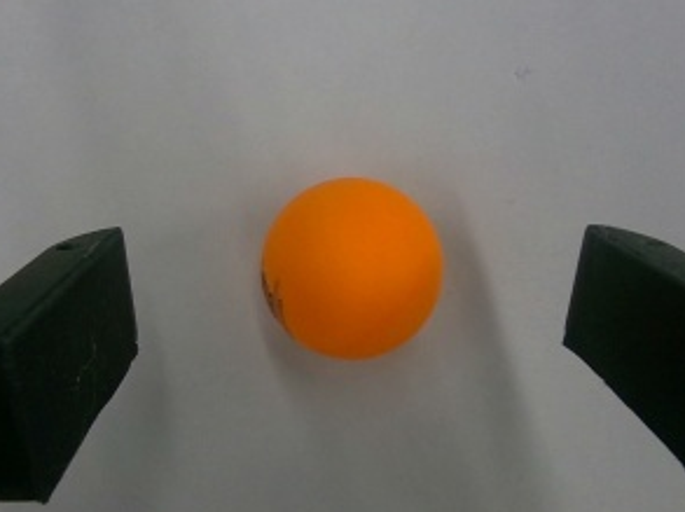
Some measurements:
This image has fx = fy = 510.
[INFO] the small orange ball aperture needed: 0.037 m.
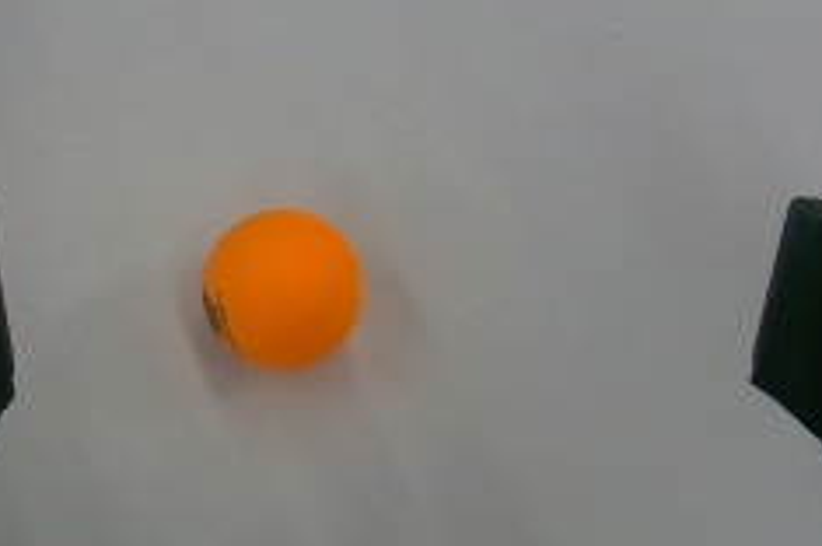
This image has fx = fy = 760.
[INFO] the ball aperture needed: 0.038 m.
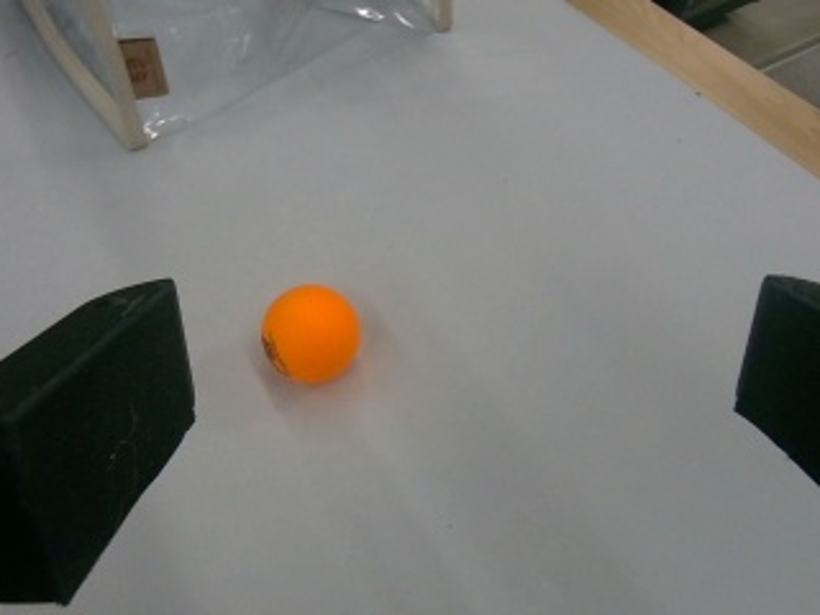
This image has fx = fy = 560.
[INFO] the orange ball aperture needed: 0.038 m.
